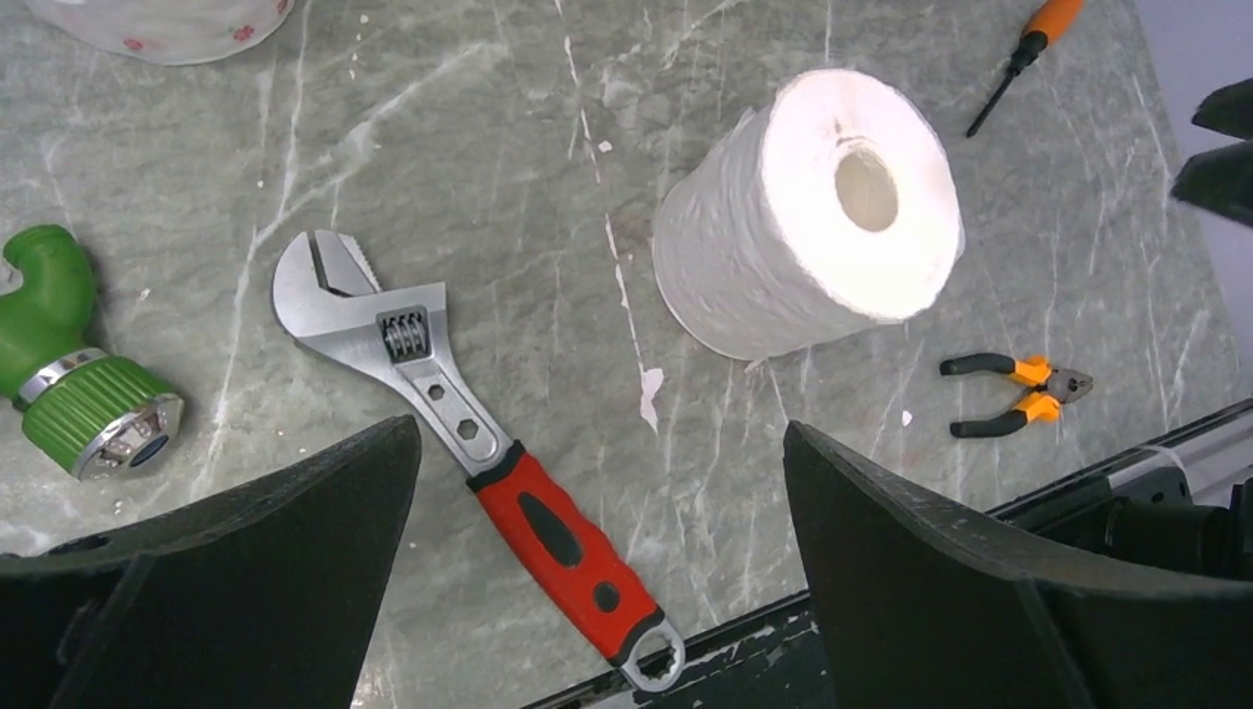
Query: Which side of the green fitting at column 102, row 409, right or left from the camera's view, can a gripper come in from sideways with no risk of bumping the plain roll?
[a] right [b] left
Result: [b]
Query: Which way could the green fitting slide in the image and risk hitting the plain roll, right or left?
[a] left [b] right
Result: [b]
